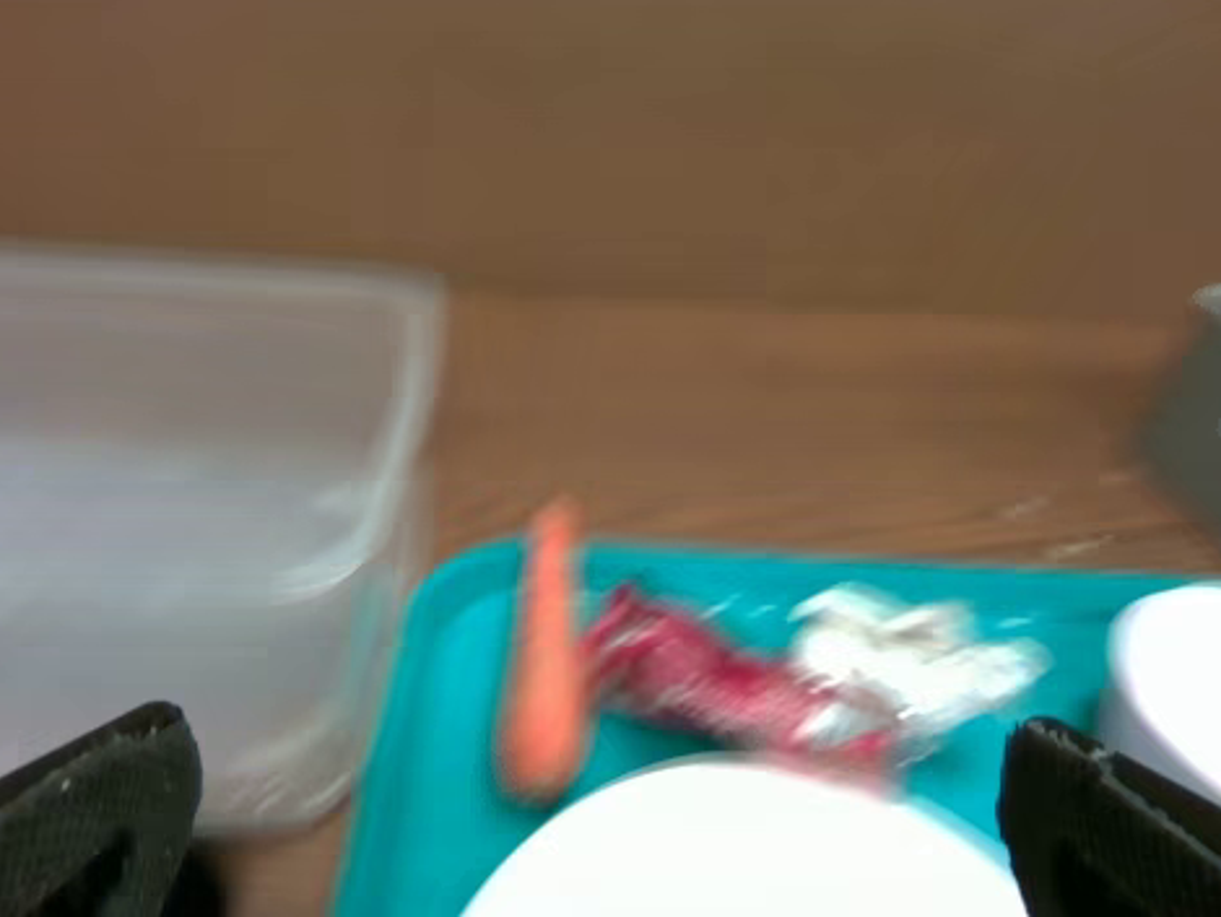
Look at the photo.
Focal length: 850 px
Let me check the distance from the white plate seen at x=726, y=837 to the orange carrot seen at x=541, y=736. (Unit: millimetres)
65 mm.
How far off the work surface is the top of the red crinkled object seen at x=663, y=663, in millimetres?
33 mm.
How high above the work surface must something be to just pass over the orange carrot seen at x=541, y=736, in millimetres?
33 mm.
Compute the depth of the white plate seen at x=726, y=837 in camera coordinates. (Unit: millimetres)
262 mm.
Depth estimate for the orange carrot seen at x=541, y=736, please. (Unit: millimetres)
266 mm.
